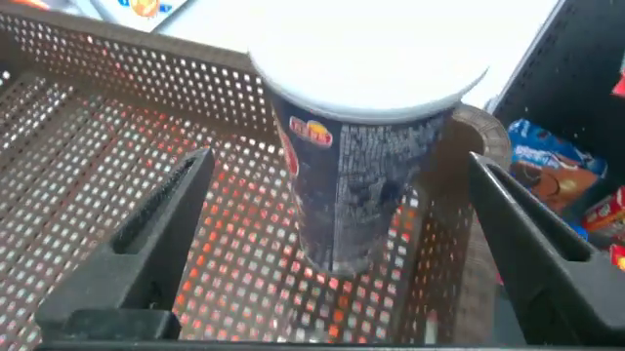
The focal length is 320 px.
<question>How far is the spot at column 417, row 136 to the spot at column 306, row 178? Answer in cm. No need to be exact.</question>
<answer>Around 4 centimetres.</answer>
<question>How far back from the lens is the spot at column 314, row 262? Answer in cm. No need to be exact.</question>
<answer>Around 24 centimetres.</answer>
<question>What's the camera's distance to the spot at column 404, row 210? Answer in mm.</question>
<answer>Around 279 millimetres.</answer>
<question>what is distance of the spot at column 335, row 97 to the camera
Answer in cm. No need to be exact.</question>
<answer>Around 7 centimetres.</answer>
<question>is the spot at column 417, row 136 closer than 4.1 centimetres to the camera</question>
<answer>No.</answer>
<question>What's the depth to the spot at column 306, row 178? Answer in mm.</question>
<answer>Around 115 millimetres.</answer>
